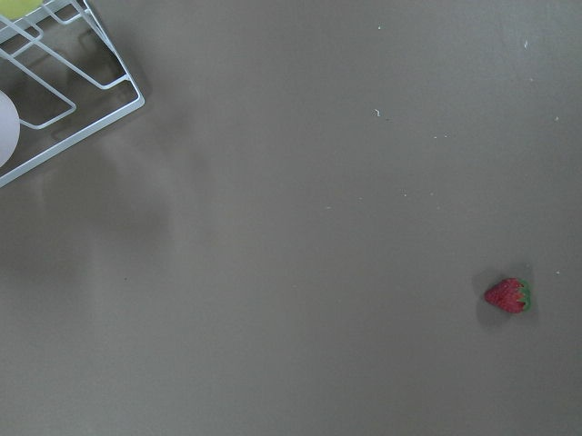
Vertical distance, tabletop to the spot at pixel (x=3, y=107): 8.9 centimetres
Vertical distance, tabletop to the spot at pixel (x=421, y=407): 0.0 centimetres
